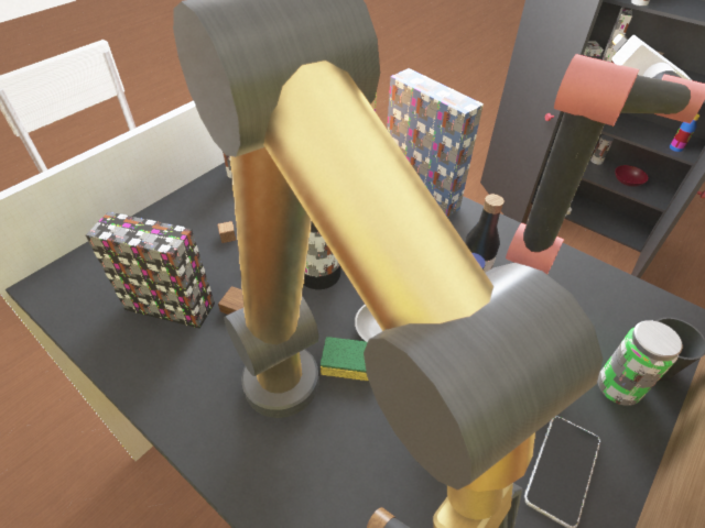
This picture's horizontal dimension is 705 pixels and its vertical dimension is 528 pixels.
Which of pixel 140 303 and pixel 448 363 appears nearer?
pixel 448 363

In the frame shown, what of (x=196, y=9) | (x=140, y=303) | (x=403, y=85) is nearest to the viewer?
(x=196, y=9)

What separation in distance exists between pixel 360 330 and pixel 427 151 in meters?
0.424

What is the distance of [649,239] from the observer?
86.00 inches

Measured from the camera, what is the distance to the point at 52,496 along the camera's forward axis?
4.947 ft

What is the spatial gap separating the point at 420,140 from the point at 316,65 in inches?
30.97

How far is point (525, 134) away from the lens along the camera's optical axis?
211.6cm

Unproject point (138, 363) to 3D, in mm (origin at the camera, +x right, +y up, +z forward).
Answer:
(-374, -174, 855)

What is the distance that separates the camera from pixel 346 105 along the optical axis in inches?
11.60

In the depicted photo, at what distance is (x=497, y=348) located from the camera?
0.843 ft

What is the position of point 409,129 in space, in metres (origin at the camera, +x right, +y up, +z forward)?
(0.123, 0.293, 1.062)

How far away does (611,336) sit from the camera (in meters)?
0.905

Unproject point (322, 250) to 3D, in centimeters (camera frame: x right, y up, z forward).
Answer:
(-5.5, 2.5, 89.5)

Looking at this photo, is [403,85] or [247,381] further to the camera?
[403,85]

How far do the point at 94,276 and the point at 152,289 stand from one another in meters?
0.224

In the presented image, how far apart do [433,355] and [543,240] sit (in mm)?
557

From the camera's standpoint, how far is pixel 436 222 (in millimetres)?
286

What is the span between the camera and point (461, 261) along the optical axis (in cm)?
28.1

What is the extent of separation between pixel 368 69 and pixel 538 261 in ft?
1.788

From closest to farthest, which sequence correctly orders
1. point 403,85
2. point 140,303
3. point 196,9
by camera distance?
1. point 196,9
2. point 140,303
3. point 403,85

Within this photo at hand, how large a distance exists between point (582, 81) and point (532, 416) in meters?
0.435

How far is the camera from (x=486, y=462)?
0.830ft
